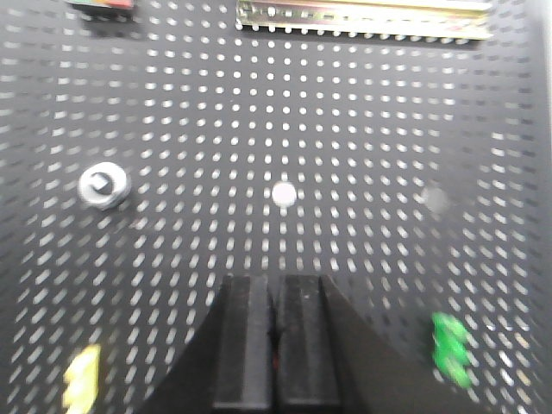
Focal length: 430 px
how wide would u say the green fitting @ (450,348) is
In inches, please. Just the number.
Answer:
1.1
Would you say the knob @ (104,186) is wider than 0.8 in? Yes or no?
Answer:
yes
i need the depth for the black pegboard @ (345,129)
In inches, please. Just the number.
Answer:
16.1
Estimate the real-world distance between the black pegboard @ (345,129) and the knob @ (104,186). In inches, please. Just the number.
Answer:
8.7
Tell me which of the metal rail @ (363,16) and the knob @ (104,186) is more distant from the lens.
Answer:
metal rail
